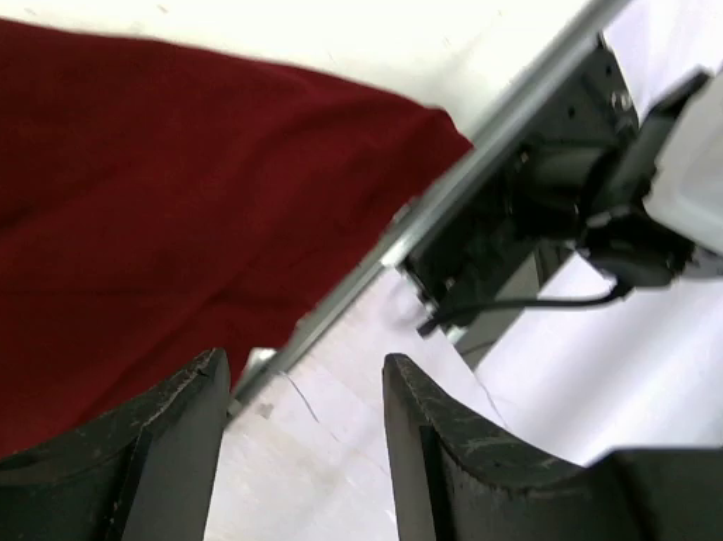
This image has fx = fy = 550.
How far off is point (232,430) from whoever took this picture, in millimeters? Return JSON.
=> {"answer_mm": 298}
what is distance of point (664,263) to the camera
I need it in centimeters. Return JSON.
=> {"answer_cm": 25.7}
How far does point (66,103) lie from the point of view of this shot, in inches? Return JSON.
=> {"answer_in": 8.3}
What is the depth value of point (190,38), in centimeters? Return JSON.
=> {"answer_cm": 24.9}
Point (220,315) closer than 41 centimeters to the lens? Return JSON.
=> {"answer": true}
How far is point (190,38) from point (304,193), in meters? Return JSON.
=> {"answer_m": 0.086}
